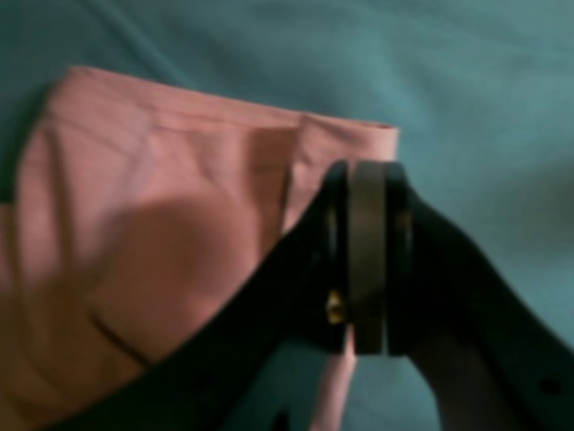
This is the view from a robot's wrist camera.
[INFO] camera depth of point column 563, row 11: 16.9cm
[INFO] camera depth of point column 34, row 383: 18.8cm
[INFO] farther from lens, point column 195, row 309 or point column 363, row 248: point column 195, row 309
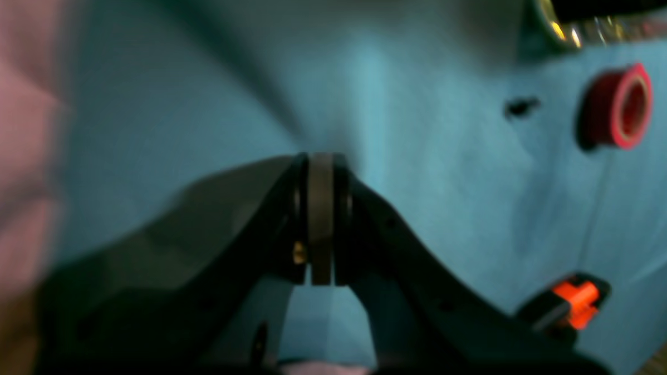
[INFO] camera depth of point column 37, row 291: 8.3cm
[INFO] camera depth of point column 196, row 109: 9.0cm
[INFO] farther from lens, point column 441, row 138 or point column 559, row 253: point column 559, row 253
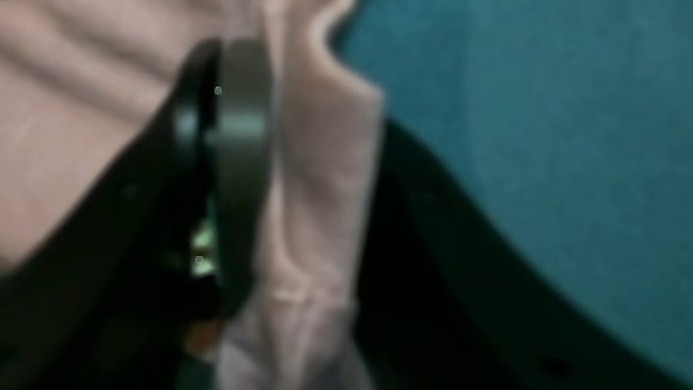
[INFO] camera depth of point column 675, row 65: 9.3cm
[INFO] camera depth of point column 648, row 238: 9.7cm
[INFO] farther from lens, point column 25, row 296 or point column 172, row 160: point column 172, row 160
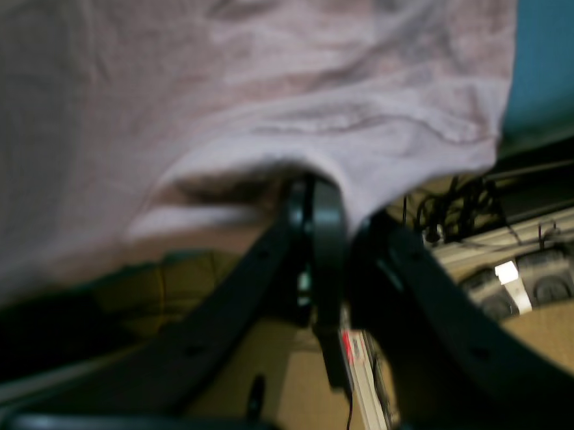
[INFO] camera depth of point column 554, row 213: 68.4cm
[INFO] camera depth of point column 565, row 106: 15.4cm
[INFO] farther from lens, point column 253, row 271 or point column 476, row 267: point column 476, row 267
